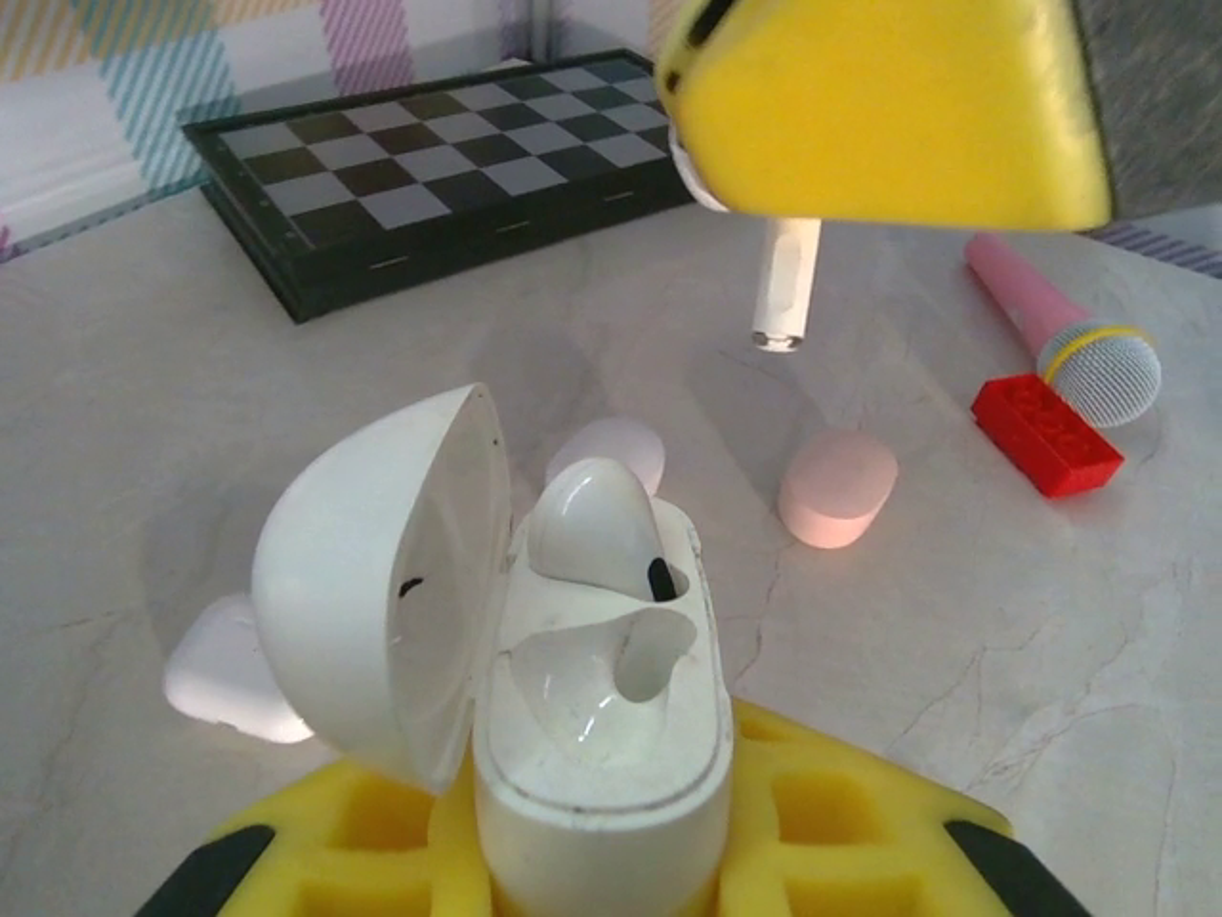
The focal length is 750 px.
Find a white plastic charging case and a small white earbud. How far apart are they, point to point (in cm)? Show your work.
White plastic charging case: pixel (413, 635), depth: about 5.7 cm
Small white earbud: pixel (592, 535), depth: about 7.3 cm
Gap across the image: about 1.5 cm
Depth gap = 7.3 - 5.7 = 1.6 cm
Distance = sqrt(gap across the image^2 + depth gap^2) = sqrt(1.5^2 + 1.6^2) = 2.2 cm
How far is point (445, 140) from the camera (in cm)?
48.6
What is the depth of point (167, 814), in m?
0.231
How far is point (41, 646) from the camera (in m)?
0.267
